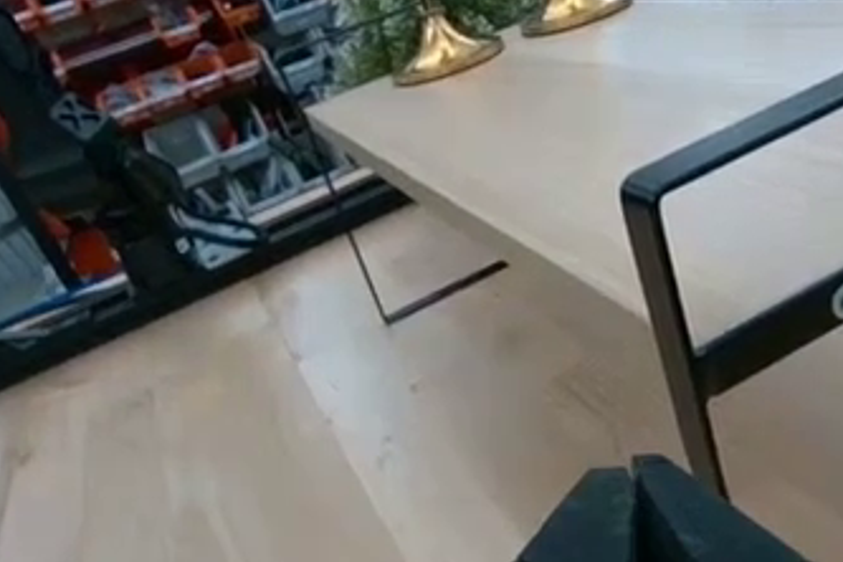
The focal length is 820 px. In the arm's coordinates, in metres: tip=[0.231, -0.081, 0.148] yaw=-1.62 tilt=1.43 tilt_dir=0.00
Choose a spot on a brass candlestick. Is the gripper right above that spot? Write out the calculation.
Brass candlestick: pixel (454, 51)
Going straight down, the gripper lands: below the image
Error right in the image: about -0.060 m
Error up in the image: about 0.383 m
Image right, in the arm's axes = (cos(yaw), sin(yaw)) = (cos(-1.62), sin(-1.62)) = (-0.049, -0.999)
Image up, in the arm's axes = (-sin(yaw), cos(yaw)) = (0.999, -0.049)
Move = error right * image right + error up * image up = -0.060 * (-0.049, -0.999) + 0.383 * (0.999, -0.049) = (0.386, 0.041) m
New position = tip + move = (0.231, -0.081) + (0.386, 0.041) = (0.617, -0.040) m
Length of the move = sqrt(0.386^2 + 0.041^2) = 0.388 m
Lined up (within 0.02 m)? 0.388 >= 0.02, so no
